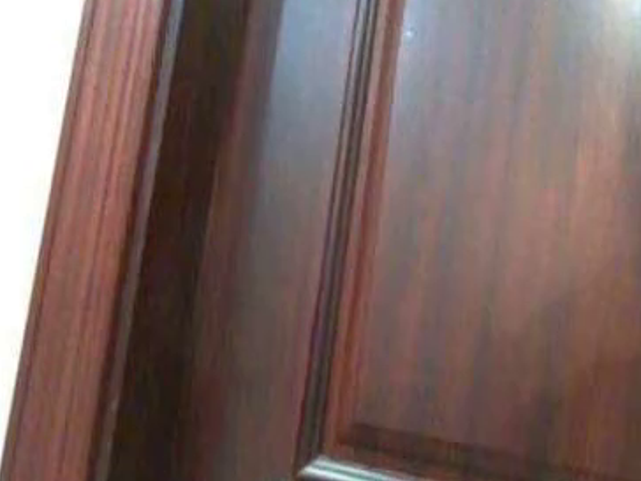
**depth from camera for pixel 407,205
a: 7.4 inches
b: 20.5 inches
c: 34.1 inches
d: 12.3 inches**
b

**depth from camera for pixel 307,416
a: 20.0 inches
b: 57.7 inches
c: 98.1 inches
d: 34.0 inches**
a

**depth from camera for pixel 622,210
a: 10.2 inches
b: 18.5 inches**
b

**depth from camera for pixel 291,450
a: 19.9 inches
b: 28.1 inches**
a

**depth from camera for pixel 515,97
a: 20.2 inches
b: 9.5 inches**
a

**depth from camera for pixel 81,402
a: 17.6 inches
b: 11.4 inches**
a

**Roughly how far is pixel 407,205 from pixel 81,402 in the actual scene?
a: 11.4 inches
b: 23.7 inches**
a

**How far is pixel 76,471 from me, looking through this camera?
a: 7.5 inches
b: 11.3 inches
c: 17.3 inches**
c

